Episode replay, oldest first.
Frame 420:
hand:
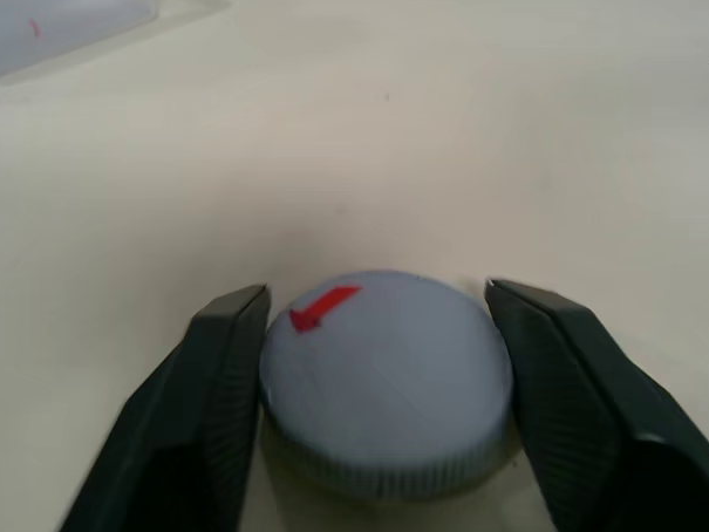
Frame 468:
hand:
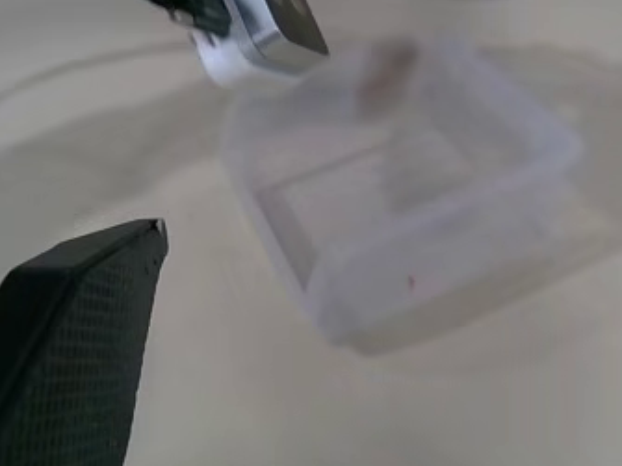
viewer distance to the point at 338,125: 35.1 centimeters
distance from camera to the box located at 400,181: 31.2 centimeters
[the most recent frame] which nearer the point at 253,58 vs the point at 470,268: the point at 253,58
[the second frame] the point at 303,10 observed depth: 22.0 centimeters
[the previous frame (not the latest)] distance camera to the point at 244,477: 7.1 centimeters
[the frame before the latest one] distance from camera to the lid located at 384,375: 8.0 centimeters
